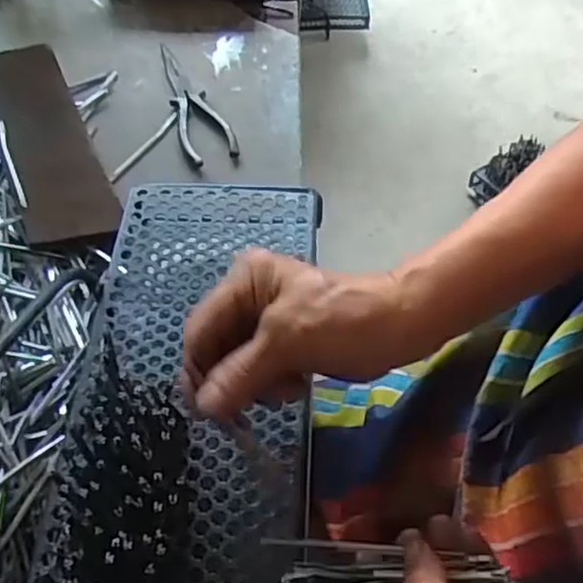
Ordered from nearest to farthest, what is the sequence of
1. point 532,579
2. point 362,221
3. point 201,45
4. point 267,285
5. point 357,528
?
point 267,285 < point 532,579 < point 357,528 < point 201,45 < point 362,221

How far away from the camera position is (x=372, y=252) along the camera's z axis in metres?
1.222

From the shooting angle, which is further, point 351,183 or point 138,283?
point 351,183

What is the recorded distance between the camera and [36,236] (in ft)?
1.854

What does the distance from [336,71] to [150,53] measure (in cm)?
84.8

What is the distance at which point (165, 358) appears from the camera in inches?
16.89

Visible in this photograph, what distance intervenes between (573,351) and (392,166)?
96.3 cm

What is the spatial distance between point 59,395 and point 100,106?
0.332 m

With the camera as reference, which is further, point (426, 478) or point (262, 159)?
point (262, 159)

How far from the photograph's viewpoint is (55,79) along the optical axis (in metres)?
0.659

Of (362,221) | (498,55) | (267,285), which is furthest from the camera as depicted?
(498,55)

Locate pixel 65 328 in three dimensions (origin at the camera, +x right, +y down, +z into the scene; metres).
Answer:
(-0.178, 0.028, 0.522)

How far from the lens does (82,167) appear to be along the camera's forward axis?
1.996 ft

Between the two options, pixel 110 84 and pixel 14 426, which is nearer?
pixel 14 426

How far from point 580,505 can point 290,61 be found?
1.780ft

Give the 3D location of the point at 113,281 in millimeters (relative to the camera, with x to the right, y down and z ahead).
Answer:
(-124, -7, 460)

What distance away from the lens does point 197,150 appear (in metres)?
0.620

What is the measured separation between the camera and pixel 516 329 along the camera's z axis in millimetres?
430

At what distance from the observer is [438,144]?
4.317ft

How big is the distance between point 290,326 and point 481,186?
997 mm

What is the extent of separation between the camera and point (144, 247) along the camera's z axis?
48.0 centimetres

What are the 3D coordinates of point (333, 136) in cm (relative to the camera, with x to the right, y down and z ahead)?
(9.1, -33.4, 139.9)
